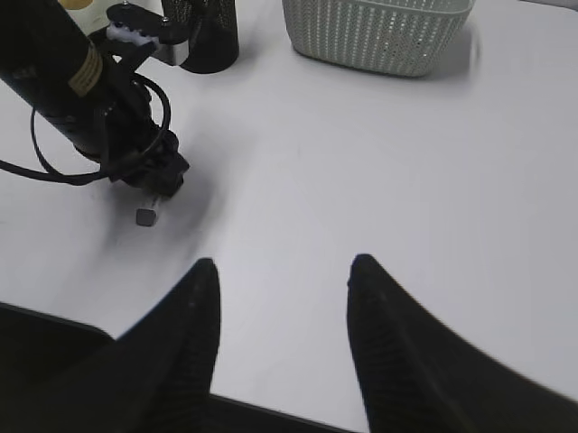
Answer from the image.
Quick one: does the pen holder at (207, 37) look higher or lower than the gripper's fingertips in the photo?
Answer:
higher
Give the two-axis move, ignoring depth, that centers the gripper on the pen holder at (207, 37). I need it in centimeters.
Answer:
7.4 centimetres left and 3.6 centimetres up
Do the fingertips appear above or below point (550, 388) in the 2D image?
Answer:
above
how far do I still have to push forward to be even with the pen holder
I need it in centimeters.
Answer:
39.1 centimetres
